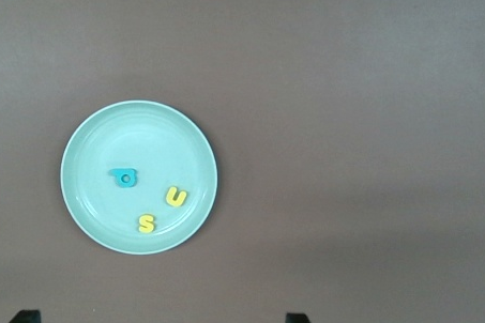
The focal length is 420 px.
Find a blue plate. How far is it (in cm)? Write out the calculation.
Pixel: (140, 142)
Edge pixels: (61, 177), (216, 177)
Size in the image = 216 − 61 = 155 px
Physical size ≈ 19.8 cm
Distance from the camera = focal length × physical size / size in the image = 420 × 19.8 / 155 = 53.7 cm
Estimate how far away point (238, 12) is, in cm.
52.4
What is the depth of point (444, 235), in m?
0.569
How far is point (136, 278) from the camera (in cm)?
57.5
